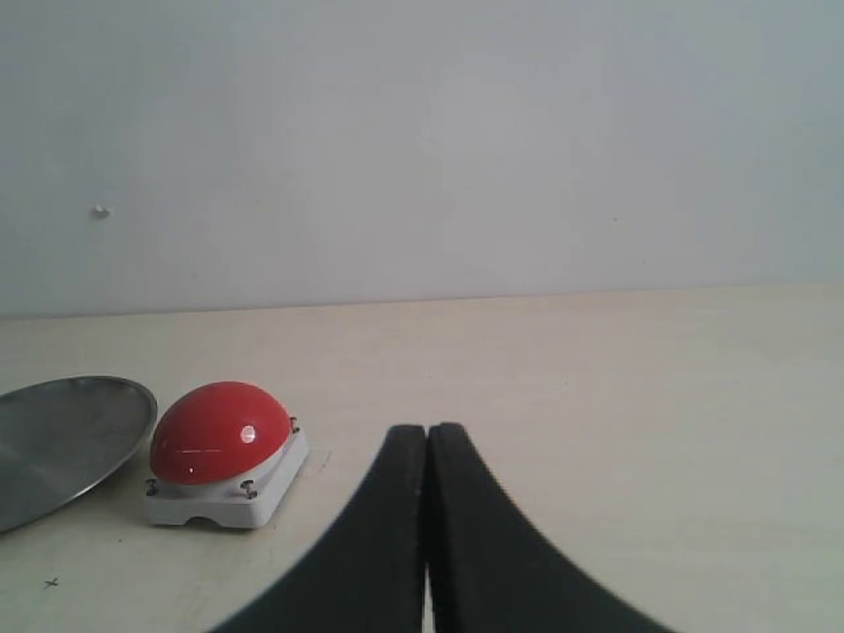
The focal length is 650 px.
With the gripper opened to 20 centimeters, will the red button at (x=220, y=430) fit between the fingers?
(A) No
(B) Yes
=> (B)
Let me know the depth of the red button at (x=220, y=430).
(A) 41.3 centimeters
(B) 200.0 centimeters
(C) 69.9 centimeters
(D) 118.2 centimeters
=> (A)
